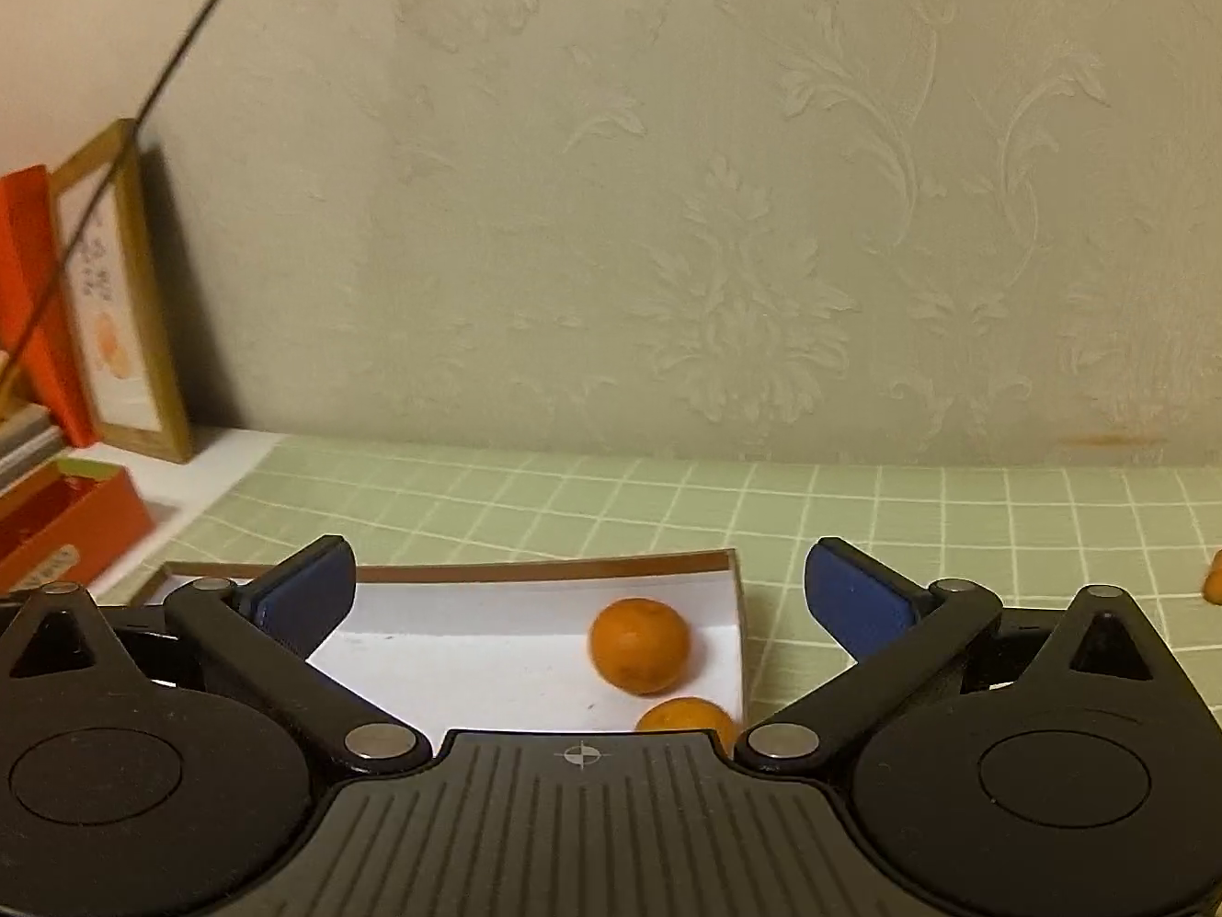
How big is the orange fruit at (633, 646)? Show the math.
Physical size ≈ 4.1 cm
Edge pixels: (588, 646), (690, 646)
Size in pixels = 690 - 588 = 102 px
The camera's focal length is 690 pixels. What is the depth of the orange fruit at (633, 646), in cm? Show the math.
Distance = focal length × physical size / size in pixels = 690 × 4.1 / 102 = 27.7 cm
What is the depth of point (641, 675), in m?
0.26
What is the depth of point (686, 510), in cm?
38.1
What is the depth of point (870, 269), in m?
0.36
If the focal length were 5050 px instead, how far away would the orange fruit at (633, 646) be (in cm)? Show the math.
Distance = focal length × physical size / size in pixels = 5050 × 4.1 / 102 = 203.0 cm
